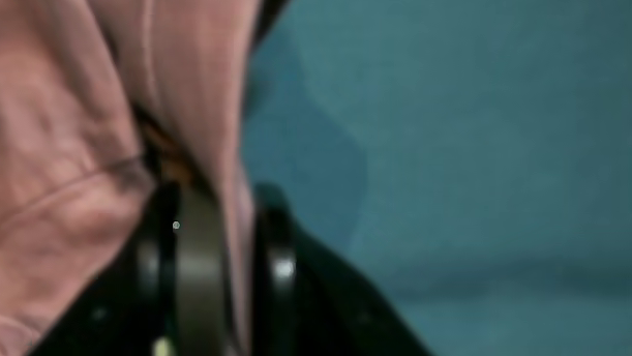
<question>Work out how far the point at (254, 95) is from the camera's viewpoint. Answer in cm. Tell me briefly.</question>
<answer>Roughly 13.9 centimetres.</answer>
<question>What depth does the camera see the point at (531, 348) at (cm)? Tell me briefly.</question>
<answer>Estimated at 12.2 centimetres.</answer>
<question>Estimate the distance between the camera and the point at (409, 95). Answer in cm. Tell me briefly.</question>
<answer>13.2 centimetres, roughly.</answer>
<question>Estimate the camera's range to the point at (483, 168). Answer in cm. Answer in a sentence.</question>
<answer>The depth is 12.7 centimetres.</answer>
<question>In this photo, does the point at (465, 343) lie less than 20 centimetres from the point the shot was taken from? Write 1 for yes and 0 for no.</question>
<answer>1</answer>
